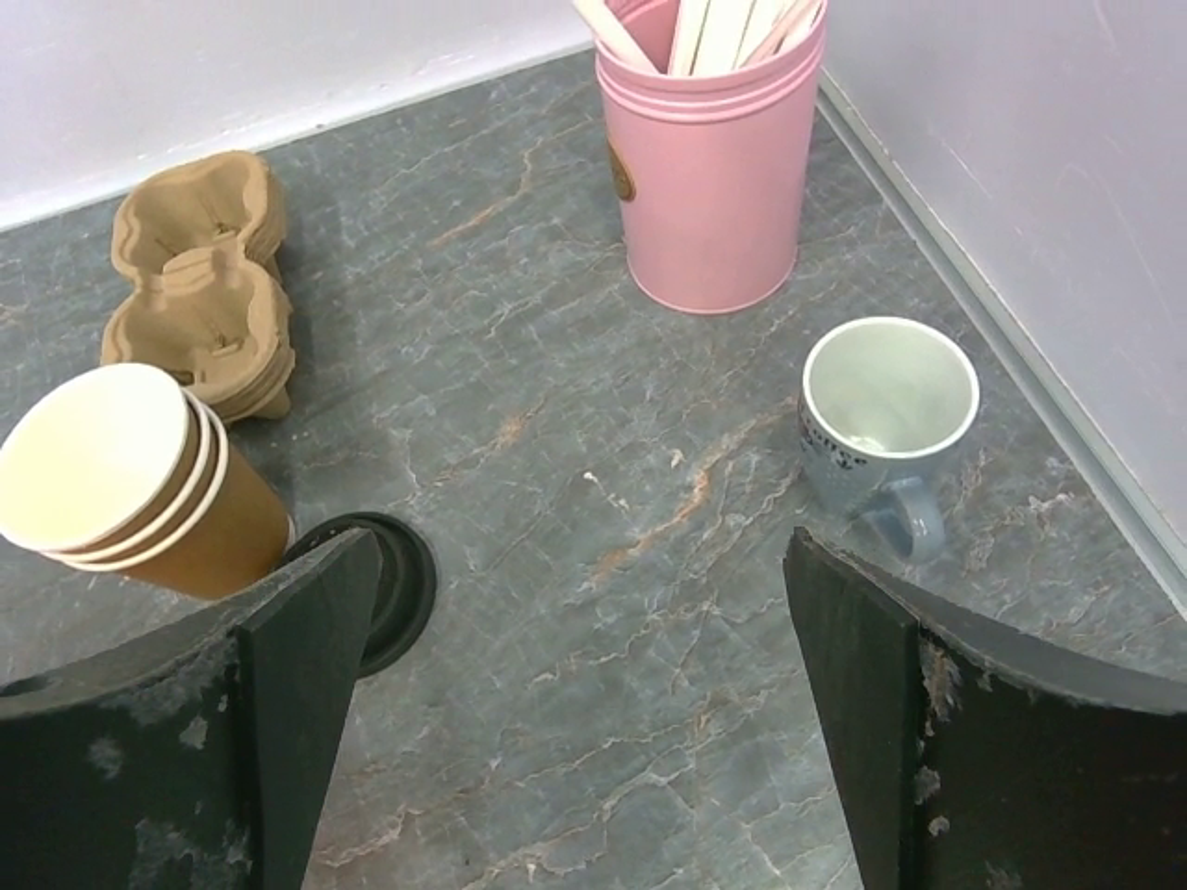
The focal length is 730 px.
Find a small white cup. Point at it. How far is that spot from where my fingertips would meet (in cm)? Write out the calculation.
Where the fingertips would meet: at (580, 548), depth ~ 14.9 cm
Small white cup: at (893, 390), depth ~ 33.1 cm
Ahead = object depth - fingertip depth = 33.1 - 14.9 = 18.2 cm
Right of the fingertips ~ 14.1 cm
Down from the fingertips ~ -4.7 cm
Distance = sqrt(ahead**2 + right**2 + down**2) = sqrt(18.2**2 + 14.1**2 + (-4.7)**2) = 23.5 cm
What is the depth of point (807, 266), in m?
0.444
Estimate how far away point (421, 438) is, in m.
0.424
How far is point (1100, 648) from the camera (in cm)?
31.6
